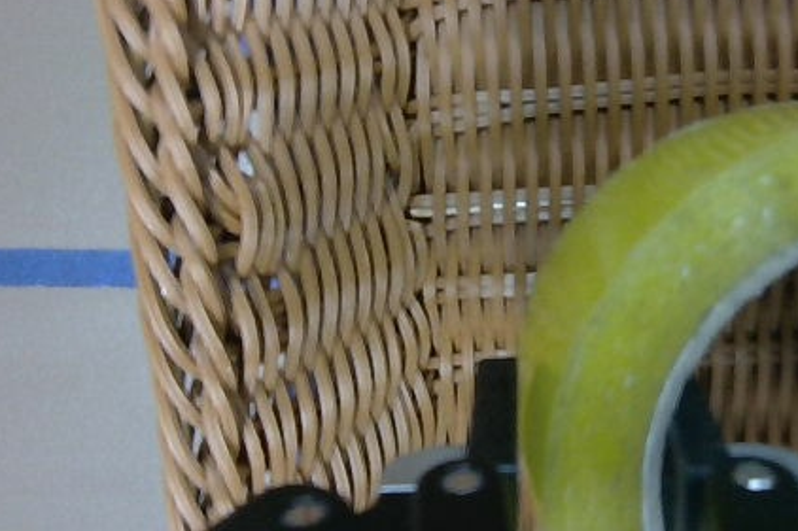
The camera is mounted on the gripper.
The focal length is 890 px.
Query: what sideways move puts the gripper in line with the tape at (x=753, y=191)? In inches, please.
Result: right 0.9 in
